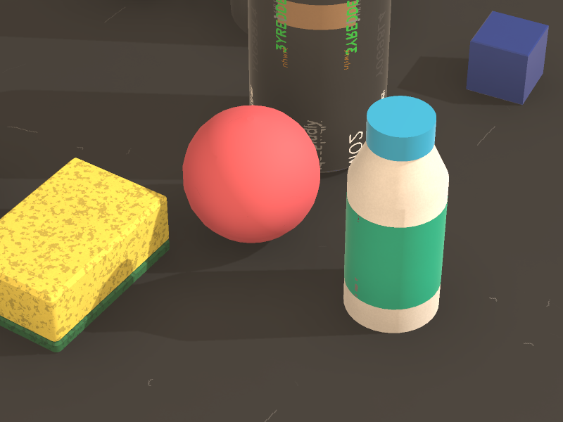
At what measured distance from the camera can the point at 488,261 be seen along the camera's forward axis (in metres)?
0.807

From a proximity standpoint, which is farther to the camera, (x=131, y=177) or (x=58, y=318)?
(x=131, y=177)

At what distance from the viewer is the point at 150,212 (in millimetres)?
785

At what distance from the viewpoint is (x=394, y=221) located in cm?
72.6

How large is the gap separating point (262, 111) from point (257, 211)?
0.049 metres

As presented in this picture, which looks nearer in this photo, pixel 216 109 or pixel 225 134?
pixel 225 134

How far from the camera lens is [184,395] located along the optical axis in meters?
0.739

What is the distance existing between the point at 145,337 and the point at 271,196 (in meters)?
0.088

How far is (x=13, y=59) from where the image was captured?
0.938m

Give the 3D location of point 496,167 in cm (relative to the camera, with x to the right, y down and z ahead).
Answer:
(11.2, -2.3, 86.3)

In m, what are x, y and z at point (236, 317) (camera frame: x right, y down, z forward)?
(-0.021, 0.050, 0.777)

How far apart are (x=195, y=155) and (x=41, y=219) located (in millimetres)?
78

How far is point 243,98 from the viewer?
910mm

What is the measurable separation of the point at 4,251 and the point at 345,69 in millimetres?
188

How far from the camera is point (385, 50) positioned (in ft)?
2.721

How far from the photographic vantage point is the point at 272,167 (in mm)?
774

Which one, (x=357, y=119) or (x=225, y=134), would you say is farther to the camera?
(x=357, y=119)
